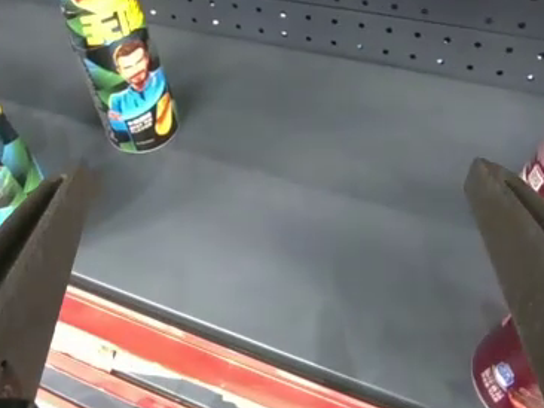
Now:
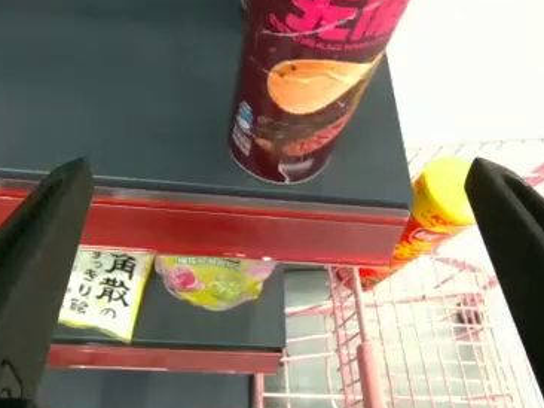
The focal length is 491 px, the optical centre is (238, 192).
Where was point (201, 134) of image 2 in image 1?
[439, 353]
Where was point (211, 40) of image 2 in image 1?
[463, 240]
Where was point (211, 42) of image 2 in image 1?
[462, 242]
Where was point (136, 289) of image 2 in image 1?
hidden
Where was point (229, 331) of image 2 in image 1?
out of view
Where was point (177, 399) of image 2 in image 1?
out of view
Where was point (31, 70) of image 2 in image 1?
[286, 243]
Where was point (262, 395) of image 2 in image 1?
out of view
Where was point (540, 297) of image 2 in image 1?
on the gripper
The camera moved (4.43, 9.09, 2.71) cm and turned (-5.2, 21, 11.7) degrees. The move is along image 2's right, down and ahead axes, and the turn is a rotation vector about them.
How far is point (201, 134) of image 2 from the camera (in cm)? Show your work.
Same point in image 1: (439, 353)
Lens distortion: small
Without the rotation = (439, 353) rotated by (5.2, -21, -11.7) degrees = (268, 272)
Parallax in y = 272 - 134 = 138 px
Pixels from centre = 272 - 192 = 80 px
Depth = (focal length × move down - pixels from centre × move ahead) / parallax = (491 × 9.09 - 80 × 2.71) / 138 = (4463.19 - 216.8) / 138 = 4246.39 / 138 = 30.8 cm
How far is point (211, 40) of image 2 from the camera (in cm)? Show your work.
Same point in image 1: (463, 240)
Lens distortion: small
Without the rotation = (463, 240) rotated by (5.2, -21, -11.7) degrees = (270, 168)
Parallax in y = 168 - 40 = 128 px
Pixels from centre = 168 - 192 = -24 px
Depth = (focal length × move down - pixels from centre × move ahead) / parallax = (491 × 9.09 - (-24) × 2.71) / 128 = (4463.19 - (-65.04)) / 128 = 4528.23 / 128 = 35.4 cm
